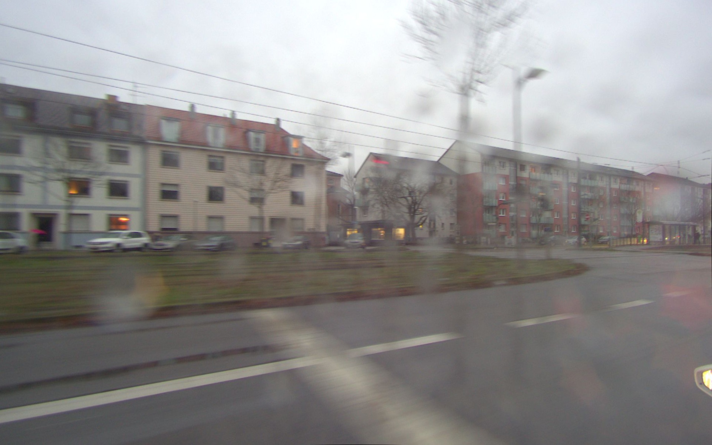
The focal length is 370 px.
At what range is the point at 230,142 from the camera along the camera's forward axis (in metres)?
38.6

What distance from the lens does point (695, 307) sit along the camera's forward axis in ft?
22.9

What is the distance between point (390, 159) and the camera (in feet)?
30.8

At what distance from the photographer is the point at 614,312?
6.51 m

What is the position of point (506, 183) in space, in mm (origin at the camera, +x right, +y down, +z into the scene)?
(26146, -7091, 64648)

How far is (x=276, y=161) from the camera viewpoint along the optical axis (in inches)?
1606

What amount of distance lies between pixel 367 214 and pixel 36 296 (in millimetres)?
57888

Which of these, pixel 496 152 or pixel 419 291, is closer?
pixel 419 291

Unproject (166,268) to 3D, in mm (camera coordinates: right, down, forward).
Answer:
(-6136, 1315, 11636)

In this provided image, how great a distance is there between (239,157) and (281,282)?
110 feet

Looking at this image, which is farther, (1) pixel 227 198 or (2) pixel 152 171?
(1) pixel 227 198

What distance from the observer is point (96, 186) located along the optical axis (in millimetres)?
32593

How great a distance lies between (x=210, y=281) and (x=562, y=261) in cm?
1244

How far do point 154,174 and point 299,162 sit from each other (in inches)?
587

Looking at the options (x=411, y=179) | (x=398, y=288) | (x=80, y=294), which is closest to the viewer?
(x=80, y=294)

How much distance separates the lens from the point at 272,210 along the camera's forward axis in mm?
40482

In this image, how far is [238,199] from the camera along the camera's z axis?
127ft

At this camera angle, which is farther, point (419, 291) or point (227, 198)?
point (227, 198)

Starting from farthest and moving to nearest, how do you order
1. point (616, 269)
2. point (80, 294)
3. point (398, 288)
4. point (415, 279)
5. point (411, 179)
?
1. point (411, 179)
2. point (616, 269)
3. point (415, 279)
4. point (398, 288)
5. point (80, 294)

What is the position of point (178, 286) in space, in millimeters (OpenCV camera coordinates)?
(-3745, 1218, 7571)

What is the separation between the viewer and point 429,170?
62.9 m

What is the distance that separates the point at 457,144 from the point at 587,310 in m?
6.11

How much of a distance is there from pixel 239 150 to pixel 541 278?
34.7 meters
